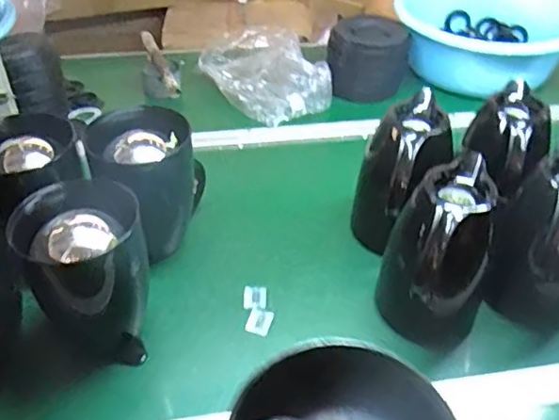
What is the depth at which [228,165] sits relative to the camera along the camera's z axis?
3.194 feet

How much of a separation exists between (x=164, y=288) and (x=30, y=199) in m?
0.218

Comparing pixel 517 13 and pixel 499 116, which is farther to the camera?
pixel 517 13

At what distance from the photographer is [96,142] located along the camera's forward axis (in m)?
0.703

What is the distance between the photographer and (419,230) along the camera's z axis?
0.647m

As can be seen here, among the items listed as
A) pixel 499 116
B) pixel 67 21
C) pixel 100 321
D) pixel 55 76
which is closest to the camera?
pixel 100 321

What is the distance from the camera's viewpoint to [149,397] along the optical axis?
67.3 cm

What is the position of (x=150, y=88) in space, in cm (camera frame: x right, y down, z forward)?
(-24.9, -23.3, 110.1)

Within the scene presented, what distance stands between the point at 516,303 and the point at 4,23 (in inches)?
38.34

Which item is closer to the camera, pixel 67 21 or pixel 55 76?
pixel 55 76

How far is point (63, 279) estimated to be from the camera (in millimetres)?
632

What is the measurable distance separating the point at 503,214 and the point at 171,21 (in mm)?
1263

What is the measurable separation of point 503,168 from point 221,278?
0.394 m

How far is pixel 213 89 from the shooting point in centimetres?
117.0

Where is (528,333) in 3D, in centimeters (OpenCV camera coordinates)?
(31.4, 15.6, 72.0)

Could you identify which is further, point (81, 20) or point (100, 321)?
point (81, 20)

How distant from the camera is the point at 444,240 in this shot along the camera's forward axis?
57.0 cm

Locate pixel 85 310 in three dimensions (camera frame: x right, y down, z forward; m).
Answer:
(-0.221, 0.114, 0.650)

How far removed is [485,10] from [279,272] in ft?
3.008

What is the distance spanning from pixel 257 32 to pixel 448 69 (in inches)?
15.84

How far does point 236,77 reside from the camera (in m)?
1.160

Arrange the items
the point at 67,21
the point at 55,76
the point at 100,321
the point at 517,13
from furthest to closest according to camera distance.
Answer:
the point at 67,21
the point at 517,13
the point at 55,76
the point at 100,321

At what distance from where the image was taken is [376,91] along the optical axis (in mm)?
1167
